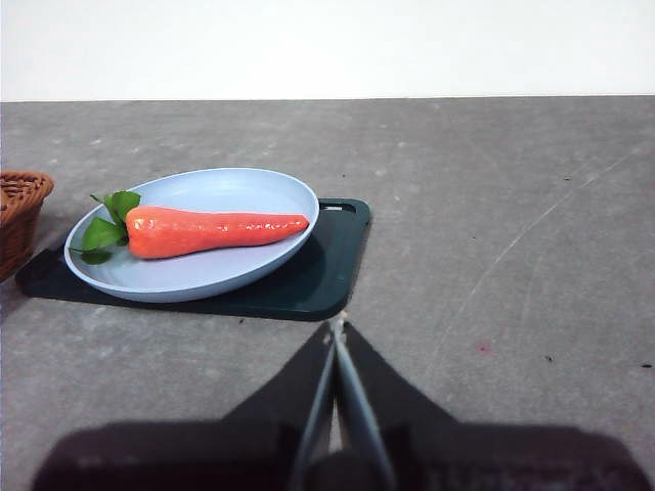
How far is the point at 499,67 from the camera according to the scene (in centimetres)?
68.6

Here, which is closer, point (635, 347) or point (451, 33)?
point (635, 347)

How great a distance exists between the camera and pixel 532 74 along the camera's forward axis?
682 mm

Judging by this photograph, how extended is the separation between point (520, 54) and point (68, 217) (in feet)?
2.05

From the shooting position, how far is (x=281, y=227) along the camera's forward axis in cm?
37.0

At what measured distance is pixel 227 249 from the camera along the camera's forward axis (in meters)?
0.38

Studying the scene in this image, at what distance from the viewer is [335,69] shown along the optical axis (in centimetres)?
73.2

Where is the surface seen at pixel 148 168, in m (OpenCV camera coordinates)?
(-0.226, -0.092, 0.561)

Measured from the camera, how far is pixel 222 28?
729 millimetres

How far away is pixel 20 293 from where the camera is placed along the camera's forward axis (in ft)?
1.19

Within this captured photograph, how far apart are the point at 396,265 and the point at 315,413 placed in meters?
0.28

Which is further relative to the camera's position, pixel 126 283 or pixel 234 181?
pixel 234 181

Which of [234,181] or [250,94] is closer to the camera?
[234,181]

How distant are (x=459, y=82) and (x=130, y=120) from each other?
1.681 feet

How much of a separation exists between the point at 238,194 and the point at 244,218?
0.08 meters

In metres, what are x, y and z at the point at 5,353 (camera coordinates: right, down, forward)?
(-0.219, 0.073, 0.306)

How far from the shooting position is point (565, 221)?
0.40 m

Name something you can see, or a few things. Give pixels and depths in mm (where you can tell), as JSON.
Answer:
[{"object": "black tray", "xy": [328, 266], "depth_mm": 356}, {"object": "pale blue plate", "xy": [206, 281]}, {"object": "carrot", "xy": [216, 230], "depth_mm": 362}]
